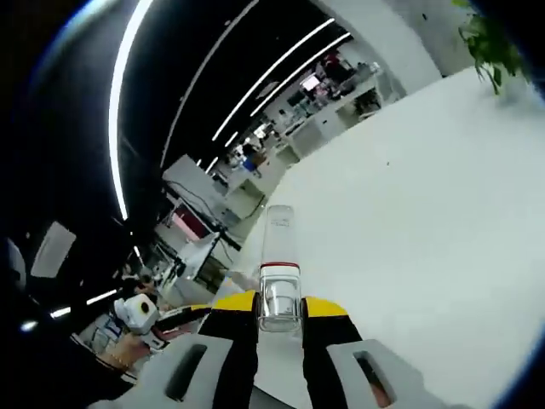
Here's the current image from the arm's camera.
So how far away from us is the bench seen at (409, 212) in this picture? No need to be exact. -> approx. 11in
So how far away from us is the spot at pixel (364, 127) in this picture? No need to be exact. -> approx. 30in
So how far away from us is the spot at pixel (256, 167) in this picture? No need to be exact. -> approx. 122in
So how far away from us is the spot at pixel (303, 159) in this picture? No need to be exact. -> approx. 45in
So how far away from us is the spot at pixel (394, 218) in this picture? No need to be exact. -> approx. 12in
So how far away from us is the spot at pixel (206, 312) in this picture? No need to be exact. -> approx. 12in
